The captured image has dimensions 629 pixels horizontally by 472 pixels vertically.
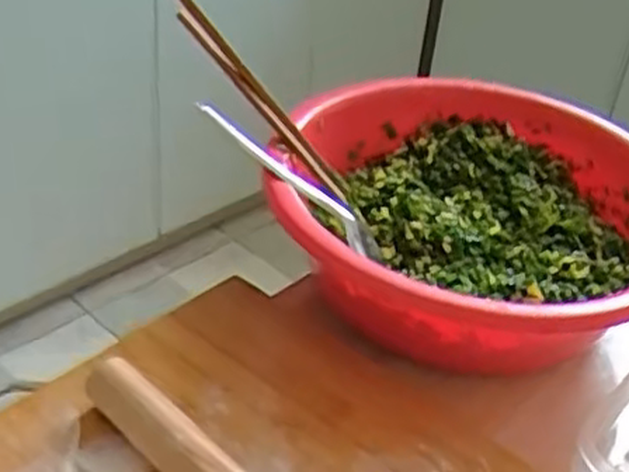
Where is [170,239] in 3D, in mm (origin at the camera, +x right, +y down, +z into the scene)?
(-256, 6, 1498)

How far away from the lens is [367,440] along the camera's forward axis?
16.82 inches

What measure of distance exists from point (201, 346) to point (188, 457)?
3.52 inches

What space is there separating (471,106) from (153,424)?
0.36 m

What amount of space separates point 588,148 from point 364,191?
16.9 centimetres

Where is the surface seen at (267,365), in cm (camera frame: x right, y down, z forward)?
(-2.6, 7.2, 46.4)

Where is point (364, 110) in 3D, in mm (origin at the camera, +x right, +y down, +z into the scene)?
(37, -92, 610)

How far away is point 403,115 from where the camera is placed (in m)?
0.62

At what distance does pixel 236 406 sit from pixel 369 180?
0.22 metres

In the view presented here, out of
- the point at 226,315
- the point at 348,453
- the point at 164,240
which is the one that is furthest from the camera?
the point at 164,240

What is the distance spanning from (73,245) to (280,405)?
99.7cm

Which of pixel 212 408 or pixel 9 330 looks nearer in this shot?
pixel 212 408

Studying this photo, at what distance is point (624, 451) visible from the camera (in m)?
0.46

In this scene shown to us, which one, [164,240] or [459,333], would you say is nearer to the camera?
[459,333]

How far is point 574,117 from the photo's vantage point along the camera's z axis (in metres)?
0.61

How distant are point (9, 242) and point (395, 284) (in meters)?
1.05

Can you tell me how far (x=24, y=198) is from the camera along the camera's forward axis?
4.246ft

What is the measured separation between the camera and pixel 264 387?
45.3 centimetres

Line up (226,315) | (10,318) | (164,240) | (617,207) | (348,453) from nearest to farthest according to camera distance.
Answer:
(348,453) < (226,315) < (617,207) < (10,318) < (164,240)

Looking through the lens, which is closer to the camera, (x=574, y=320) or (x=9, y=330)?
(x=574, y=320)

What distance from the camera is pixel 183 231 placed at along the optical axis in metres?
1.53

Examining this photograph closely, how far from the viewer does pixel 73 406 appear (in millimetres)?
435

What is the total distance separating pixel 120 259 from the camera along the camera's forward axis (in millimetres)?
1425
